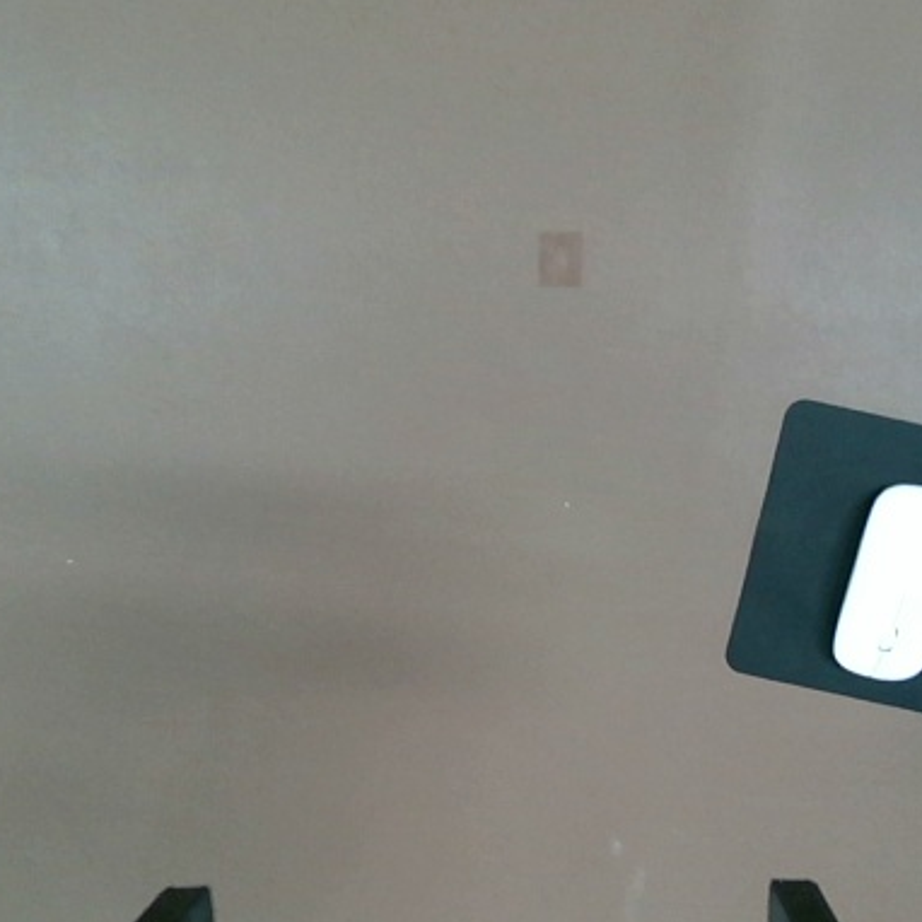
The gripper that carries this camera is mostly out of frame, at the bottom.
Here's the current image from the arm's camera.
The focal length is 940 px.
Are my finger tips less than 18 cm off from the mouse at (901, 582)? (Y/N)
N
